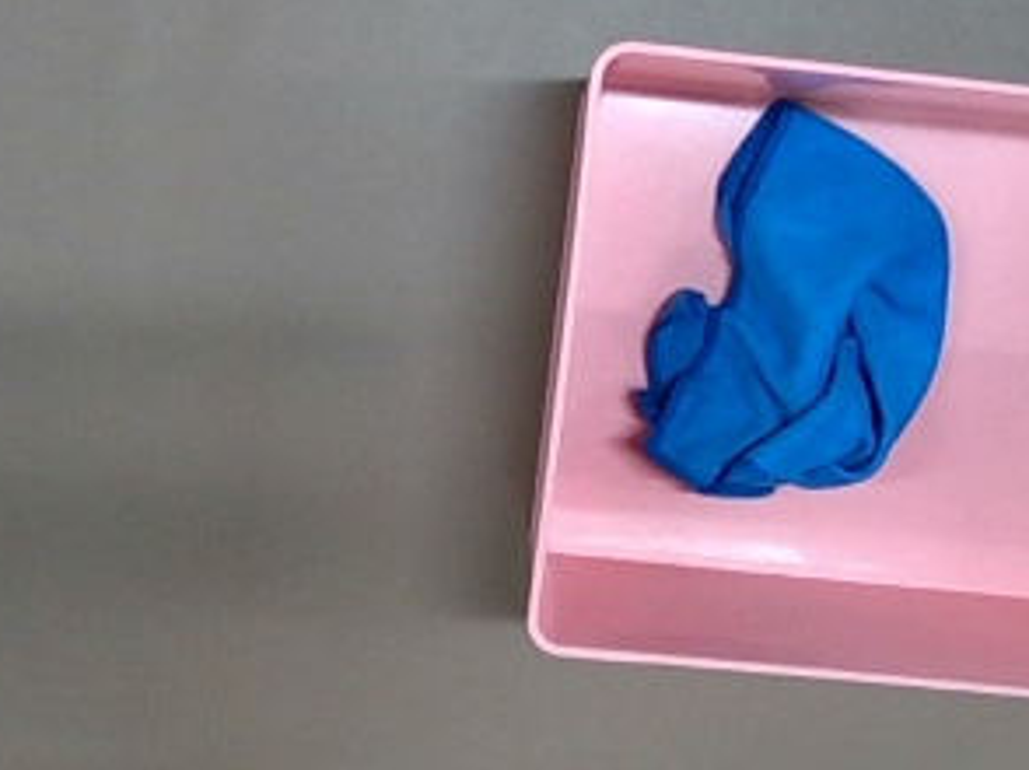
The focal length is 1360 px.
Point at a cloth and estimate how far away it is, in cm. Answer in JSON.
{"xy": [789, 379], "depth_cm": 58.1}
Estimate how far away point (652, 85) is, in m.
0.59
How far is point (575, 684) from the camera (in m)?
0.65
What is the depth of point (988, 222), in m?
0.61
